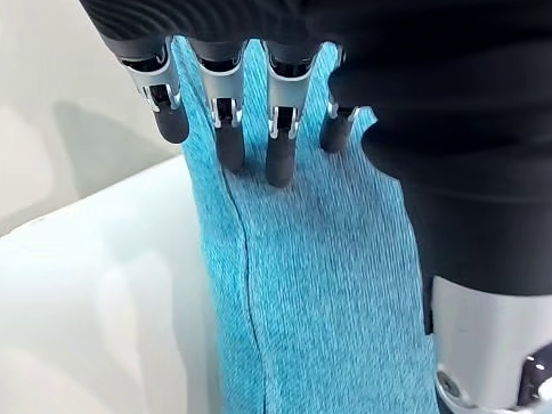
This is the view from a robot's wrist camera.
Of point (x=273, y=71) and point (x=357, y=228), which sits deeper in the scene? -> Point (x=357, y=228)
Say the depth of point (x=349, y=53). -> Roughly 6.4 cm
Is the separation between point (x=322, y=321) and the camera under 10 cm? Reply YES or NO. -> NO
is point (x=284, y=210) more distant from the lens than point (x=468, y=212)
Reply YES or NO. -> YES
